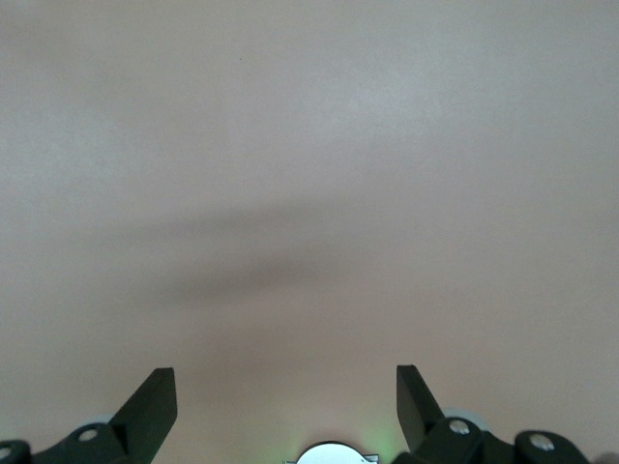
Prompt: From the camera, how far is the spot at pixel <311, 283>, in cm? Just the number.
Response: 65.1

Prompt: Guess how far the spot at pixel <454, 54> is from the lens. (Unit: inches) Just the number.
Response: 22.1

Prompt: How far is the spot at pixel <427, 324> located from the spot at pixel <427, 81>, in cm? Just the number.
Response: 40.5

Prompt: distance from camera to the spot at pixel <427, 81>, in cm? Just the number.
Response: 57.0

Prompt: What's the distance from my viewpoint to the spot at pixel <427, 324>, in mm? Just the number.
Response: 661

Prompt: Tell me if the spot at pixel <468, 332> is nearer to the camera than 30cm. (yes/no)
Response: no

